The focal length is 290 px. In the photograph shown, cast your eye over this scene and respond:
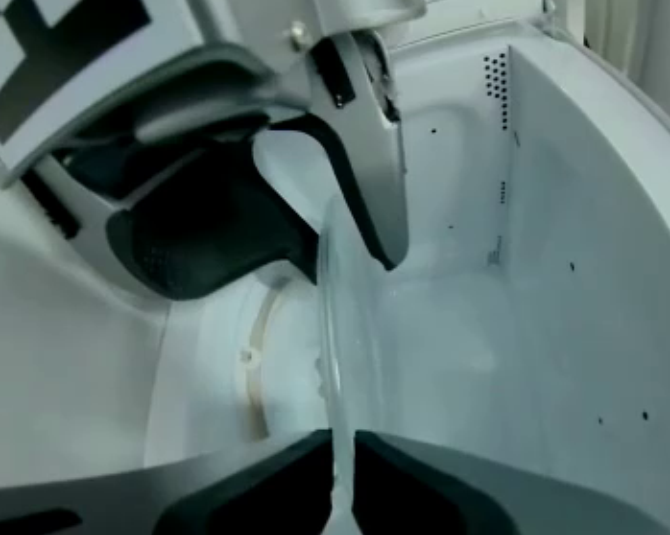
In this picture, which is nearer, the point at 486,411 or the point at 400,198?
the point at 400,198

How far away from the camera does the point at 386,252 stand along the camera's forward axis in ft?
0.421

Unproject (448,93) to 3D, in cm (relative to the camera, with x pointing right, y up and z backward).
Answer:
(7.0, 11.1, -16.3)

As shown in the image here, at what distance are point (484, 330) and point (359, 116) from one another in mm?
278

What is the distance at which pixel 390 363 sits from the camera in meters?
0.329

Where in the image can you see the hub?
(254, 357)

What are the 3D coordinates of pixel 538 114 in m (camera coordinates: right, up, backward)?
(0.109, 0.085, -0.129)

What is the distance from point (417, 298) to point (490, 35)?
279 mm

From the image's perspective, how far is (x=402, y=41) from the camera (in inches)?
5.70

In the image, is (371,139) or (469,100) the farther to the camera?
(469,100)

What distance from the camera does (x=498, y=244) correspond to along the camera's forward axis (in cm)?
28.7

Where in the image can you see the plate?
[340, 357]

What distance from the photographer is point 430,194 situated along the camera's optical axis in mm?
248

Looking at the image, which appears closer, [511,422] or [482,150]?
[482,150]

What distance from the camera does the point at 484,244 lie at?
11.52 inches

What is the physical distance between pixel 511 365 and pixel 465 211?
0.547 ft

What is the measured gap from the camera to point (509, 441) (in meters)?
0.231

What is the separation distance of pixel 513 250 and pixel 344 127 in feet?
0.747

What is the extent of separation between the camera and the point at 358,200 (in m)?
0.119
